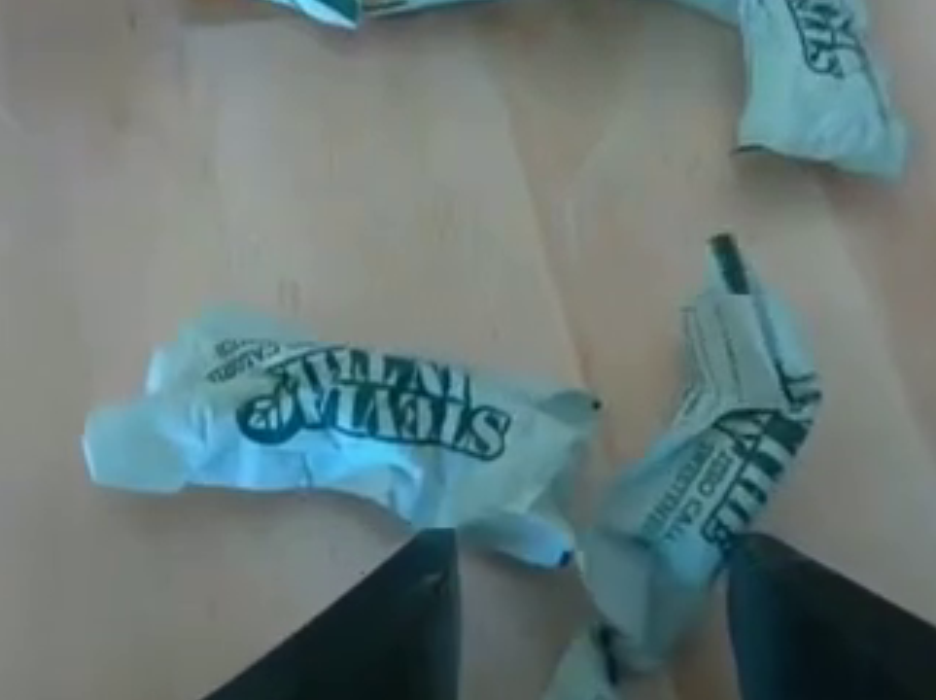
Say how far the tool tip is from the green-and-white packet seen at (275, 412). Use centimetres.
4.1 cm

